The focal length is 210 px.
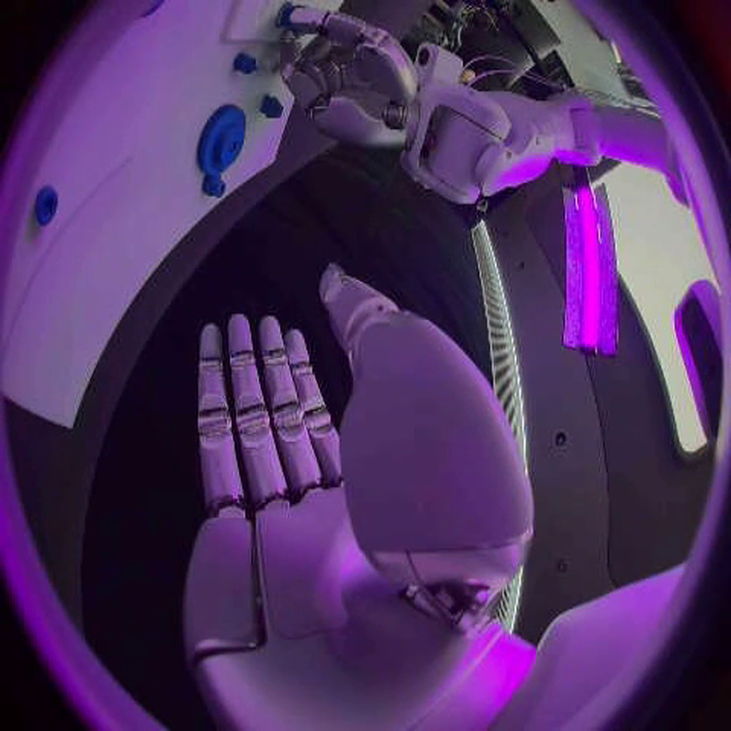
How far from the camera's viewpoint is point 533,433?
1.065 m

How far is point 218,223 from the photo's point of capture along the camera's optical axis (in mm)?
236

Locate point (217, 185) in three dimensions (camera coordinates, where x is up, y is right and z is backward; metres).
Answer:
(0.149, -0.147, -0.150)

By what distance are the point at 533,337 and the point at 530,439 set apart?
0.671 meters

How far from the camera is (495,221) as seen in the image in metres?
2.136

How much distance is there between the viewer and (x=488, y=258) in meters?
2.040

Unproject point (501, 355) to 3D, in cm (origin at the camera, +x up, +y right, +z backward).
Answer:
(6.6, 118.9, -148.2)

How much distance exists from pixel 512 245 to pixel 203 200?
265.2 centimetres

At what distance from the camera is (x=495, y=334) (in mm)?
1606

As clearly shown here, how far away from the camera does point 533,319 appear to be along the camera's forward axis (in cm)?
134.4

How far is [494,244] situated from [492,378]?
1503mm

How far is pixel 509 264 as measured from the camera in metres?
1.753

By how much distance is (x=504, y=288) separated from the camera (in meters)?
1.697

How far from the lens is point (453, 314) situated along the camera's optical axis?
1312 mm

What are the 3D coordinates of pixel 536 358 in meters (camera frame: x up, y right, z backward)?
(0.041, 1.351, -1.226)

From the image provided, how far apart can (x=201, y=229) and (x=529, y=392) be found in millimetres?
1779

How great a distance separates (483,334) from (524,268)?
0.798m
